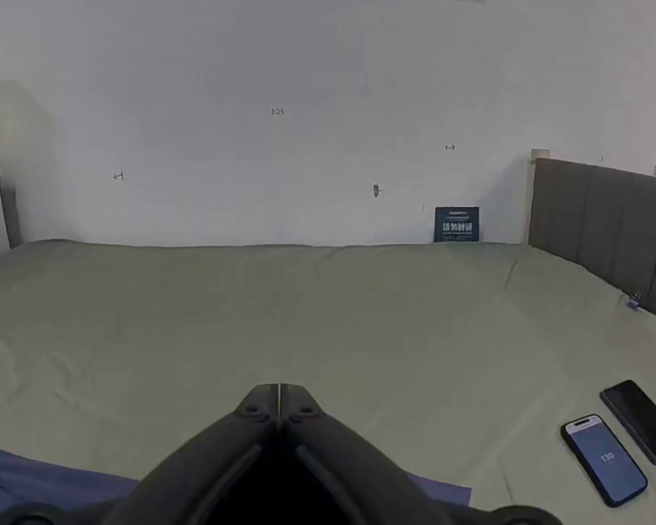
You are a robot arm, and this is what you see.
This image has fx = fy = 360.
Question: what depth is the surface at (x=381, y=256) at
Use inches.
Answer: Around 43.2 inches.

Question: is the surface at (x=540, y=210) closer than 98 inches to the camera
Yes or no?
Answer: Yes.

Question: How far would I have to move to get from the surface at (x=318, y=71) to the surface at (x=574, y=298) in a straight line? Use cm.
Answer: Around 101.9 centimeters.

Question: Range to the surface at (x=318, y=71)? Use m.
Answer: Around 1.091 meters.

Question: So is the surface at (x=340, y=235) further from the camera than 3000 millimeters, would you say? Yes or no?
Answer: No.

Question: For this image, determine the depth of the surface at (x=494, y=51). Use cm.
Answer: Around 107.4 centimeters.

